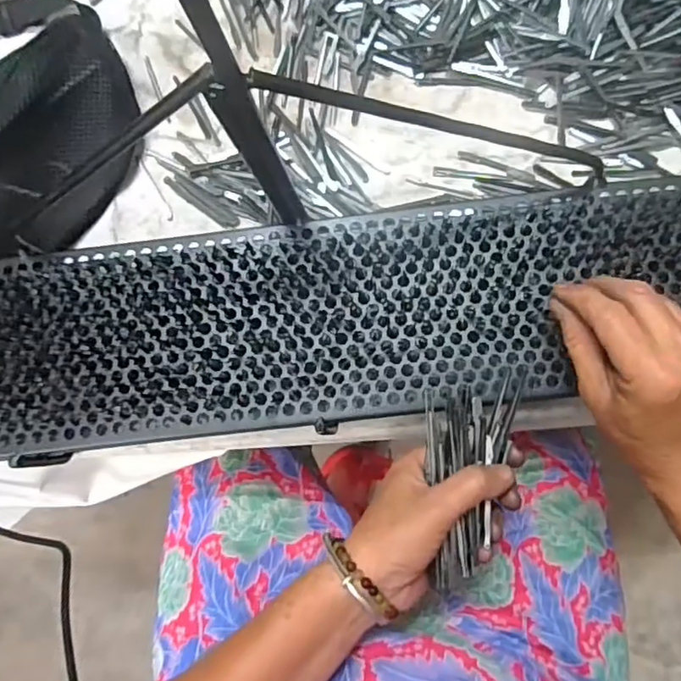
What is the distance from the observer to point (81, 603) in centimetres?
107.5

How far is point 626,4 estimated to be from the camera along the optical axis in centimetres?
45.2

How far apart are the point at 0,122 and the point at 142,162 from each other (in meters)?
0.104

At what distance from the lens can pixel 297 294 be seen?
402mm

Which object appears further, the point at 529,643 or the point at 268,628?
the point at 529,643

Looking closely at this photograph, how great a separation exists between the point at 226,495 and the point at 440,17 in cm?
45.5

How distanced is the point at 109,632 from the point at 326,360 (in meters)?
0.956

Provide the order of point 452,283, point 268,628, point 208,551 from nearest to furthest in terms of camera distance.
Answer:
point 268,628, point 452,283, point 208,551

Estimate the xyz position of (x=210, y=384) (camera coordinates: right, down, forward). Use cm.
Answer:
(-8.6, 2.9, 39.6)

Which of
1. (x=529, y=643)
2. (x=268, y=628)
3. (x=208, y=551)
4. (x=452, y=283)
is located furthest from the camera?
(x=208, y=551)

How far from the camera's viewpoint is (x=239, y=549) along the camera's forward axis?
1.605 ft

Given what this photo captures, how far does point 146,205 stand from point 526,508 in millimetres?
414

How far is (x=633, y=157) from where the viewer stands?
1.493 feet

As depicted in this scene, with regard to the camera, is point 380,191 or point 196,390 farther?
point 380,191

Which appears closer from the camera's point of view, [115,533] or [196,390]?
[196,390]

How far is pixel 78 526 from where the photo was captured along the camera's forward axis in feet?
3.472

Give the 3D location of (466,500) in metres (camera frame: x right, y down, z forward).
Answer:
(0.074, 0.092, 0.334)

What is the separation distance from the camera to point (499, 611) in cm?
45.0

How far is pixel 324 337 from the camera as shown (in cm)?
39.5

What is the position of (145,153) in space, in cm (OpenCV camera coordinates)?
(-16.8, -16.3, 50.8)

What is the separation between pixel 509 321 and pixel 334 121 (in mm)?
240

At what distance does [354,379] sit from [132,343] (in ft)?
0.509

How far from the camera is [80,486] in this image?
1.746 ft
